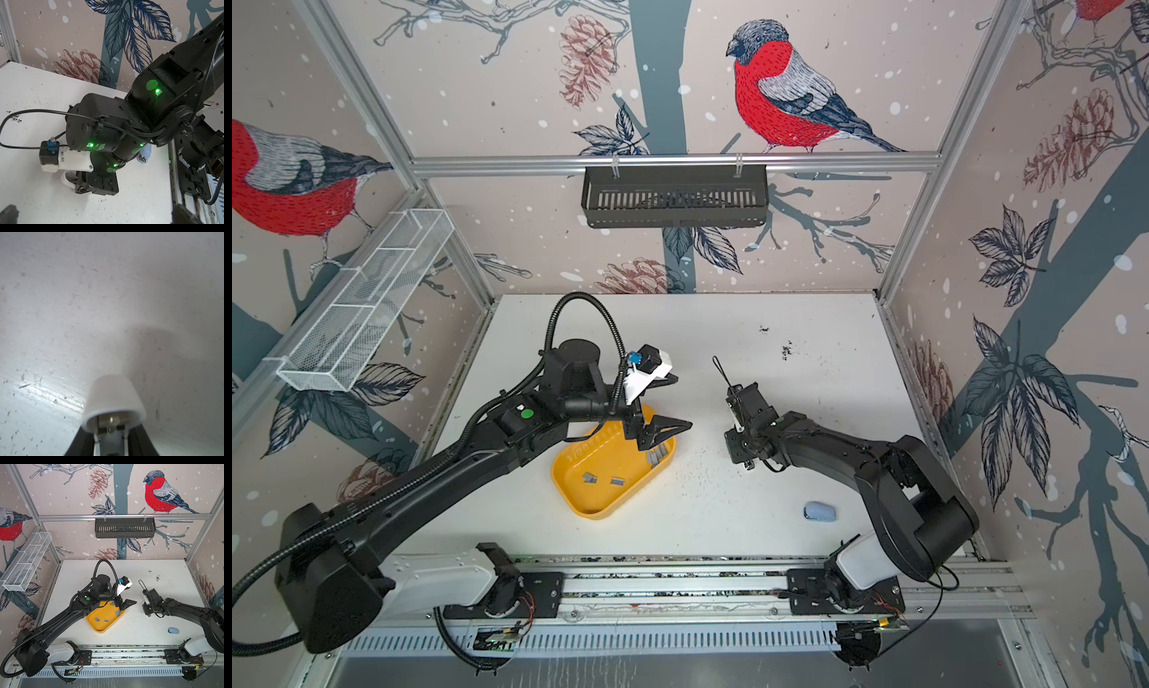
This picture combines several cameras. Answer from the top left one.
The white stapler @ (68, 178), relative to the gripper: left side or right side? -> Easy: left.
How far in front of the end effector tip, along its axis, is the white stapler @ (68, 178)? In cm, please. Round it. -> 19 centimeters.
